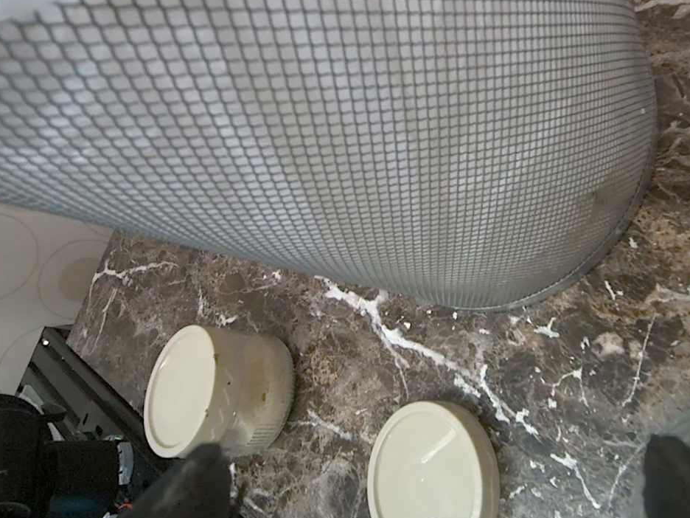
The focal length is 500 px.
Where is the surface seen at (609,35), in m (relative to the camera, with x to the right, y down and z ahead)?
(0.106, -0.084, 0.175)

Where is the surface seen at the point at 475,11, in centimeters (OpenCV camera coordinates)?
(3.7, -6.6, 12.9)

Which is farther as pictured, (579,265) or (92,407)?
(92,407)

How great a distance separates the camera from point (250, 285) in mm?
482

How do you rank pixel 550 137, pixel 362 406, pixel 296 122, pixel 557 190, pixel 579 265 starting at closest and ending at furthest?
pixel 296 122
pixel 550 137
pixel 557 190
pixel 579 265
pixel 362 406

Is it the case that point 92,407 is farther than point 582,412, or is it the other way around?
point 92,407

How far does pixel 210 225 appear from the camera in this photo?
0.509ft

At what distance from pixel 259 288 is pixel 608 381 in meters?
0.31

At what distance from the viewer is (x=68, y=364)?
2.287ft

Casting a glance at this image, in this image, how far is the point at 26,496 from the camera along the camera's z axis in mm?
445

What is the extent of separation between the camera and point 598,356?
25.4 cm

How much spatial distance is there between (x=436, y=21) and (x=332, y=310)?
0.30 m

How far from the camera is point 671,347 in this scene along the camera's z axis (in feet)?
0.75

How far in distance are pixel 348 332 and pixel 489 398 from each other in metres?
0.12

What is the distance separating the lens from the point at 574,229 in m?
0.23

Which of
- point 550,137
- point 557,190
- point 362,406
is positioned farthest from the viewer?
point 362,406

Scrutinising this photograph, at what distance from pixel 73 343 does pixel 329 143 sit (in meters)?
0.66

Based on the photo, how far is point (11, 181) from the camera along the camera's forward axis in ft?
0.40

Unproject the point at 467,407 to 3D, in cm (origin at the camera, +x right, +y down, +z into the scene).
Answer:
(7.5, 8.2, 30.3)

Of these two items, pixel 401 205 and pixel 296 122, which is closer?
pixel 296 122

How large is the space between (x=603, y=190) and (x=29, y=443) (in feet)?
1.52

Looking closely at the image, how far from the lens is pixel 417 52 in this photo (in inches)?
4.98

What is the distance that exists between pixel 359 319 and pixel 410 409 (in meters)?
0.09
